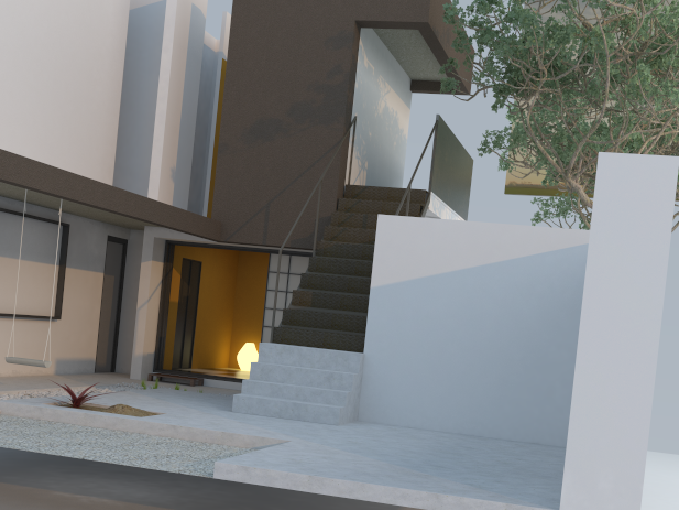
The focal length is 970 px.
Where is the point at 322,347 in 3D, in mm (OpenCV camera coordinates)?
(-183, 1031, 10801)

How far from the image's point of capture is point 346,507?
9322 millimetres

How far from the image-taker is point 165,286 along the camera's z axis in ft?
47.2

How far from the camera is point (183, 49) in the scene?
47.7 ft

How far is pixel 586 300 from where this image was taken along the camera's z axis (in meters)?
5.98

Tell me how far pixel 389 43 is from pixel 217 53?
4112 mm

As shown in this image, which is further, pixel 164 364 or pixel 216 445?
pixel 164 364

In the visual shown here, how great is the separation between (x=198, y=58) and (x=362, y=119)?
113 inches

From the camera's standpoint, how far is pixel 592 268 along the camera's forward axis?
5.98 meters

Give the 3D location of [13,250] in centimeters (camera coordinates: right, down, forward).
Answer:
(-401, -4, 1225)

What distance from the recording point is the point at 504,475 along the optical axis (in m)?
7.25

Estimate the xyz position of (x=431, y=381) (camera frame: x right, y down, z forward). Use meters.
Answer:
(0.98, 1.35, 10.24)

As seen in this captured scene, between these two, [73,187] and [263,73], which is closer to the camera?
[73,187]

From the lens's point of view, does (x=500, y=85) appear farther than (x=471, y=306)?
Yes

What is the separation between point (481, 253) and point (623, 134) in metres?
2.62

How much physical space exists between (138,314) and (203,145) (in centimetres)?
433

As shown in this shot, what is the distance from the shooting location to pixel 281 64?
13390 mm

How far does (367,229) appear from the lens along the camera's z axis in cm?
1234

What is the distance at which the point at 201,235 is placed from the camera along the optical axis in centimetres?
1284

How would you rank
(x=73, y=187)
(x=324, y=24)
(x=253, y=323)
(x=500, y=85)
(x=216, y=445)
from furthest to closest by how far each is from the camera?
(x=253, y=323), (x=324, y=24), (x=500, y=85), (x=73, y=187), (x=216, y=445)

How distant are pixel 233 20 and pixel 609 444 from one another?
942cm

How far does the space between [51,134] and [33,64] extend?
912 mm

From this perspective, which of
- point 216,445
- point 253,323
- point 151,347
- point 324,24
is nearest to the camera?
point 216,445
